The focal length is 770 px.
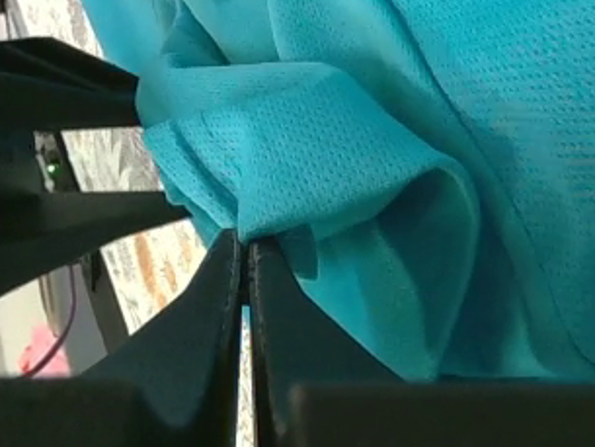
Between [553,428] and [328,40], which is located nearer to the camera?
[553,428]

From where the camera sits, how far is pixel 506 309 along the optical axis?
14.6 cm

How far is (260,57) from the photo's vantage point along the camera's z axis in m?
0.20

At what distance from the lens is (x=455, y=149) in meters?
0.14

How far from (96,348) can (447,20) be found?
0.66m

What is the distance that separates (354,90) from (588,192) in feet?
0.17

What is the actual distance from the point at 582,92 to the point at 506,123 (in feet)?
0.05

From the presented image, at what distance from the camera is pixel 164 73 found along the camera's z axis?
0.667 feet

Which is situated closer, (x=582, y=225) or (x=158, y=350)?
(x=158, y=350)

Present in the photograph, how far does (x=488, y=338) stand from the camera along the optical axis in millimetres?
151

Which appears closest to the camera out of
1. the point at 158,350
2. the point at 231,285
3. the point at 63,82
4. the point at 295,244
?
the point at 158,350

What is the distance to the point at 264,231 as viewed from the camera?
141 mm

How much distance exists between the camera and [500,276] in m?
0.14

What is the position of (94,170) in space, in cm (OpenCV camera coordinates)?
(-14.6, -3.8, 54.3)

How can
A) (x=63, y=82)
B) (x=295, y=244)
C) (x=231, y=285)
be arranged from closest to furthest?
(x=231, y=285) → (x=295, y=244) → (x=63, y=82)

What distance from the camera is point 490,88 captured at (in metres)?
0.14

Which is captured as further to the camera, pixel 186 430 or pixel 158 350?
pixel 158 350

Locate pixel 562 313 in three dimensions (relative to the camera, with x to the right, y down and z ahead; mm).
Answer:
(45, 15, 135)

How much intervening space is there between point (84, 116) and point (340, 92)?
11.0cm

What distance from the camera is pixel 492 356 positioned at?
0.15 meters

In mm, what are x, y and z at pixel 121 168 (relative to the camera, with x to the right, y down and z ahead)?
(-106, -33, 457)
